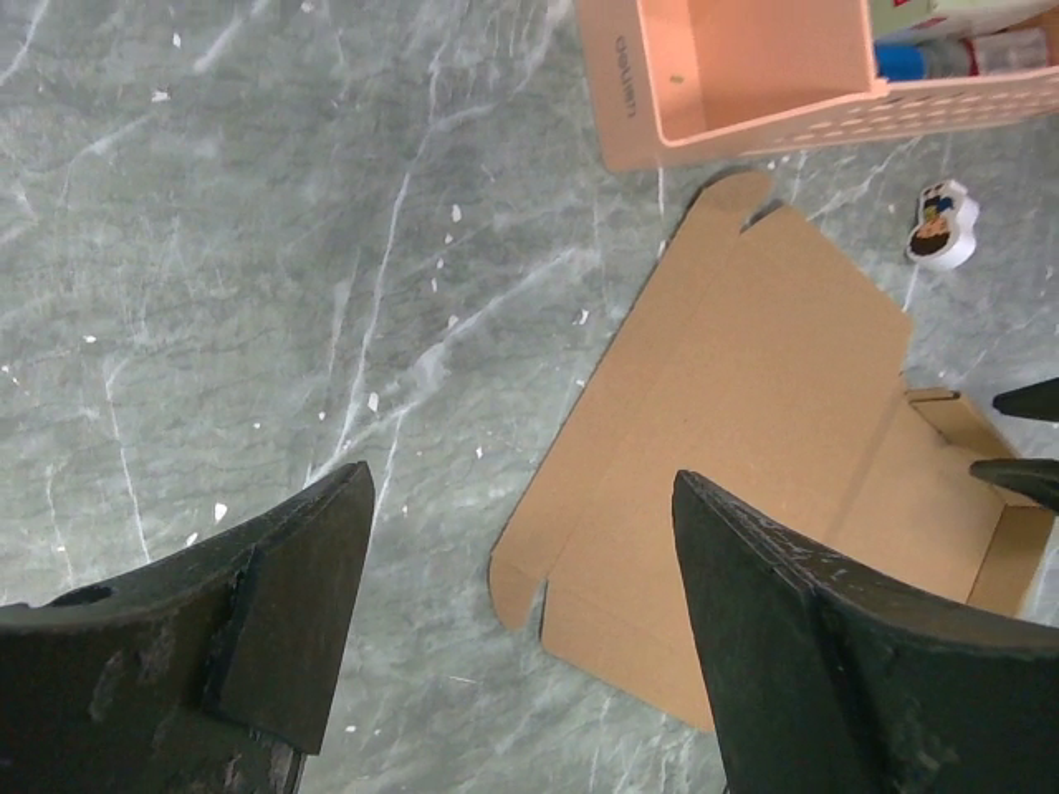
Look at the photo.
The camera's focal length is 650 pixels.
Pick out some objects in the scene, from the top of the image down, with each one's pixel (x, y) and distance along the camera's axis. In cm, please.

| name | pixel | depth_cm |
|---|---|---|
| pink plastic bin | [672, 81] | 29.8 |
| small white figurine | [943, 239] | 35.4 |
| brown cardboard box | [758, 359] | 33.2 |

